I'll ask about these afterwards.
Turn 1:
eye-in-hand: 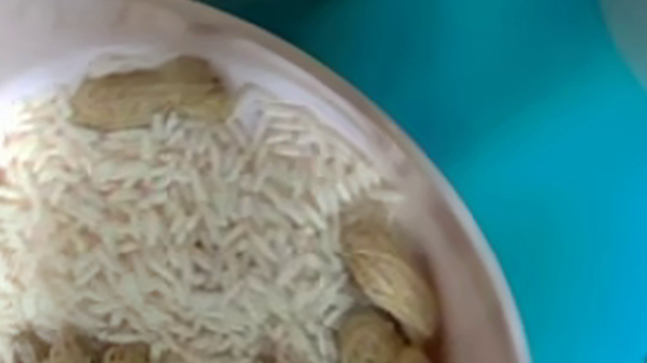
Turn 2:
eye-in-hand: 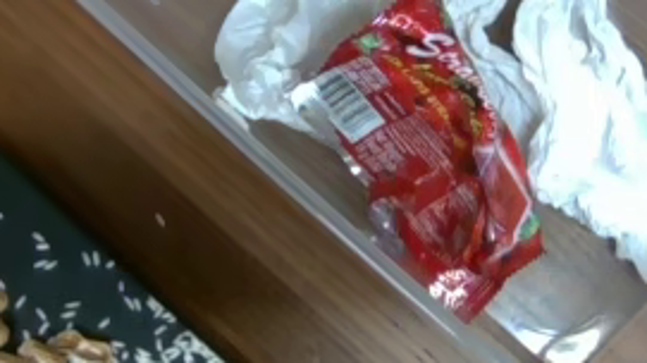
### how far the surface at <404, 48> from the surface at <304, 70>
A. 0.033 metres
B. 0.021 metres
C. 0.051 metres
C

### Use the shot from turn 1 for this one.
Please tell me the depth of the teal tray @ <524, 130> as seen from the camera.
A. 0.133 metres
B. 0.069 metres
A

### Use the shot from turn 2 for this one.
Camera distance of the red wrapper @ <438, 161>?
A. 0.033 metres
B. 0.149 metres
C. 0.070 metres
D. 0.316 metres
D

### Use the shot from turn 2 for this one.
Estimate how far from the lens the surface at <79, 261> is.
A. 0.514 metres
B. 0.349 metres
B

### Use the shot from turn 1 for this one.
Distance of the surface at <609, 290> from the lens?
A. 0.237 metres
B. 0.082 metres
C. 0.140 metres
C

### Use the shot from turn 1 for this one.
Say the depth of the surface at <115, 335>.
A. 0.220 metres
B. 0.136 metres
B

